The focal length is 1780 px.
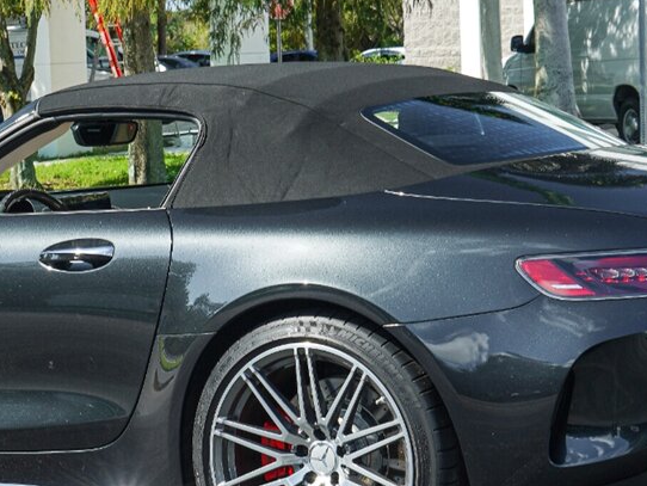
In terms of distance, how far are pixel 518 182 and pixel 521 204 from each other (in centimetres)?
22

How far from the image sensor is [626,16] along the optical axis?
24.0 meters

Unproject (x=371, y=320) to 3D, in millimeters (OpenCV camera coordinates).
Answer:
(121, 196, 4502)

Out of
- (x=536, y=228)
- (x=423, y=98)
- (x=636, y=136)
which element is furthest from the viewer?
(x=636, y=136)

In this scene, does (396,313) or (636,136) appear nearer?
(396,313)

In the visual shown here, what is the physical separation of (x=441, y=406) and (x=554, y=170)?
0.83 meters

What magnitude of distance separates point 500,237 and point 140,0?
1119cm

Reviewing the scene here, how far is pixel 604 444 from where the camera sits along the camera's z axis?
14.1 ft

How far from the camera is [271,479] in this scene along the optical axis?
468 centimetres

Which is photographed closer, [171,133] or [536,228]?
[536,228]

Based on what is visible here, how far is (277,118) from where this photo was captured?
16.2 ft

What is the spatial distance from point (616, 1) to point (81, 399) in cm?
2020

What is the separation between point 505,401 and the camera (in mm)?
4317

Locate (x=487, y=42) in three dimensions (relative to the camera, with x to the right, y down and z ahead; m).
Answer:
(2.34, -2.87, 25.72)

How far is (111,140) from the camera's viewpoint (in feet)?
17.8

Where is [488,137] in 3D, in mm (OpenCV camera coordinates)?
(471, -300, 5133)

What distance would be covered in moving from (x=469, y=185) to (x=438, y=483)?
801 millimetres

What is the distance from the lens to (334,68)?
17.7 ft

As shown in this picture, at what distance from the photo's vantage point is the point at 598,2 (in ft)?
80.4

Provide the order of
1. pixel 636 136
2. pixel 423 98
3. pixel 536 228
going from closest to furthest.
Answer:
1. pixel 536 228
2. pixel 423 98
3. pixel 636 136

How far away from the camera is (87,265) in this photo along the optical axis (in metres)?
4.92

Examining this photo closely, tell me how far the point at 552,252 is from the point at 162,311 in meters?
1.08
